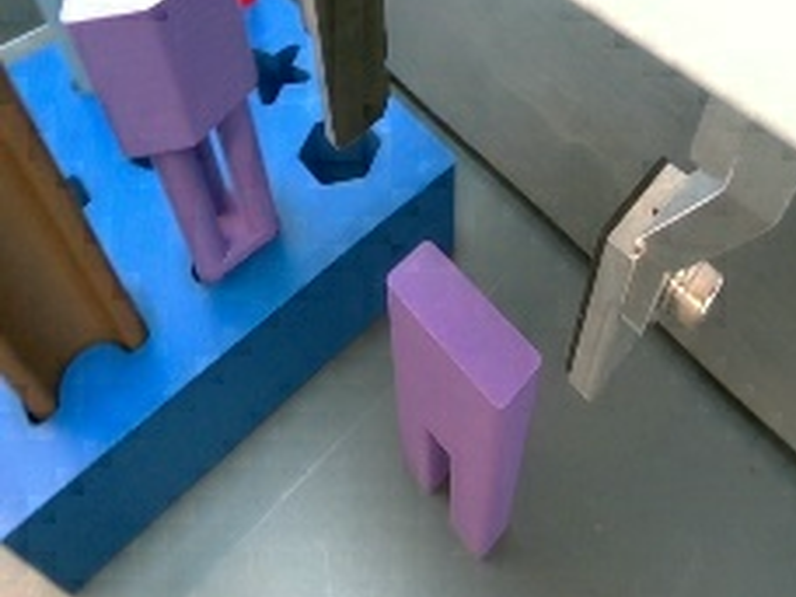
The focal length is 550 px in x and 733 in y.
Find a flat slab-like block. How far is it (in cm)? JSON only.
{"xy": [459, 399], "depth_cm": 17.7}
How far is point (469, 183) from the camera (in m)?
0.346
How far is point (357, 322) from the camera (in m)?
0.289
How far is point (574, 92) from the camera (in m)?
0.309
